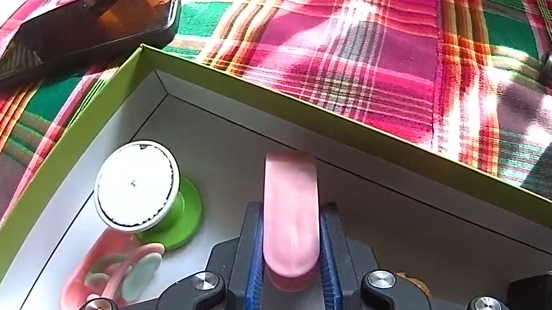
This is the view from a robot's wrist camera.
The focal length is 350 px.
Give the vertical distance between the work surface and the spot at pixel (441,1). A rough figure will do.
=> 0 cm
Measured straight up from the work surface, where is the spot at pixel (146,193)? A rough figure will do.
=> 3 cm
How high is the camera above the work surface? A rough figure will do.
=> 13 cm
